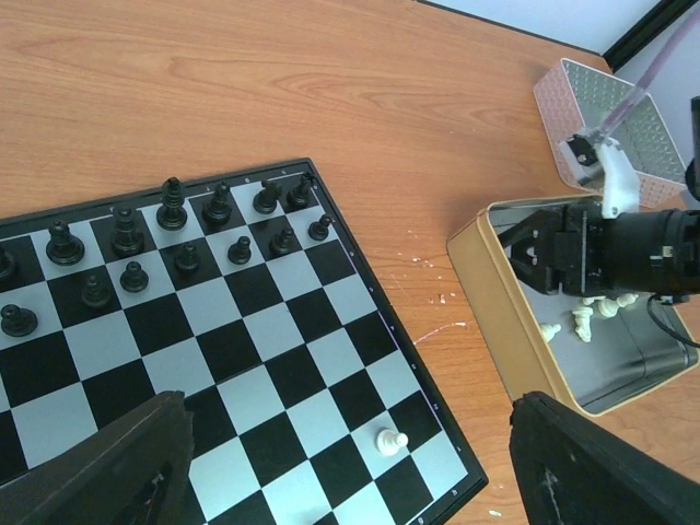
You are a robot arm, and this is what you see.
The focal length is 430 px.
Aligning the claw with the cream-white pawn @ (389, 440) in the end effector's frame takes 1.0 inches right and 5.6 inches down.
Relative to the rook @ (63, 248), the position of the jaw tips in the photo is lower.
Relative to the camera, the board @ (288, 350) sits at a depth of 11.0 inches.
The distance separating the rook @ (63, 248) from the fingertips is 9.0 inches.
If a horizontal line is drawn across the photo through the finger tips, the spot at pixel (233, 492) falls below it.
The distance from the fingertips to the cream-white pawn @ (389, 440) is 7.6 inches.
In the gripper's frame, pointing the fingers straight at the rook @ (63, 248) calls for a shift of 6.6 inches left and 0.9 inches down.
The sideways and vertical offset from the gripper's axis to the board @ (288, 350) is 1.6 inches left and 3.8 inches down.
